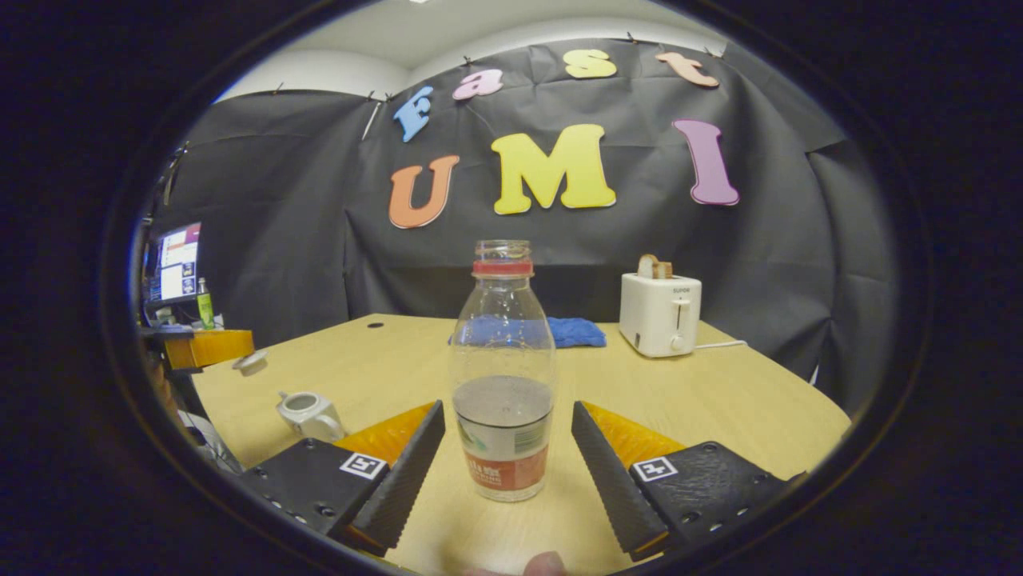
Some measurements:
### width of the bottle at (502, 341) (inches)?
2.4 inches

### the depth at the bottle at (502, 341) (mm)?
138 millimetres

